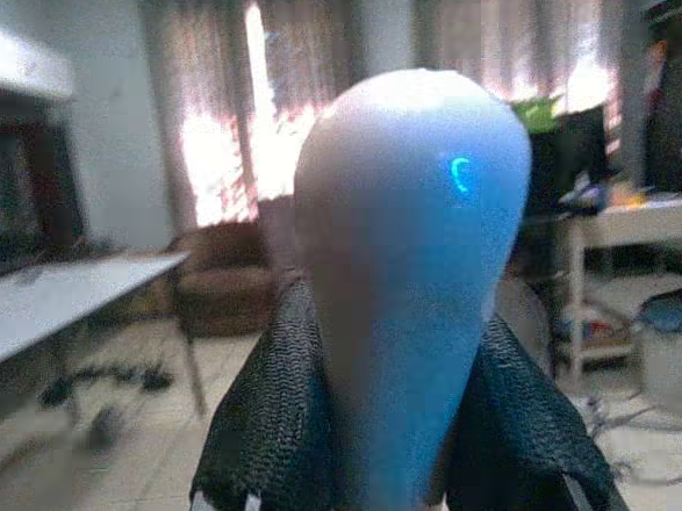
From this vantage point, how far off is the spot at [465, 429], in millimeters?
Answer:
The depth is 67 mm.
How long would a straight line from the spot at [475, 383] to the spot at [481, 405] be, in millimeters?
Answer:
My estimate is 3 mm.
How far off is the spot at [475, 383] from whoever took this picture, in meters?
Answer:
It's 0.066 m away.
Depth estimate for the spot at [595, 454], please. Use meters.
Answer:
The spot at [595, 454] sits about 0.058 m away.
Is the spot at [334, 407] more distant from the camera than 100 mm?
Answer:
nope
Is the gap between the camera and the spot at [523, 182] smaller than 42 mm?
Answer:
nope
